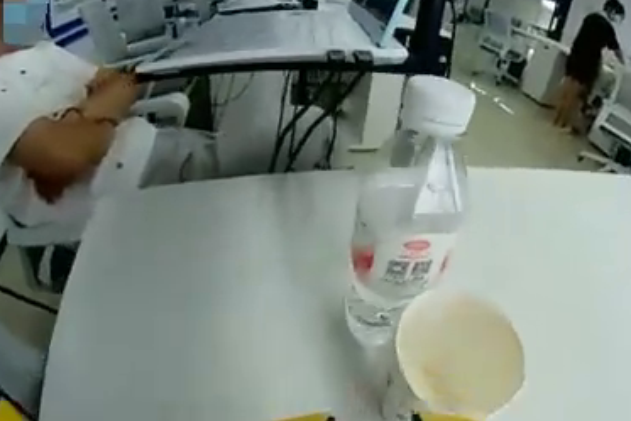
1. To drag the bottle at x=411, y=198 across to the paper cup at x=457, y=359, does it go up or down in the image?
Down.
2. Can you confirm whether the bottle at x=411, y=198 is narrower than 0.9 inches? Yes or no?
No.
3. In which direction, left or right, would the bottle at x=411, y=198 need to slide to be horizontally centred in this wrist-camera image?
Left.
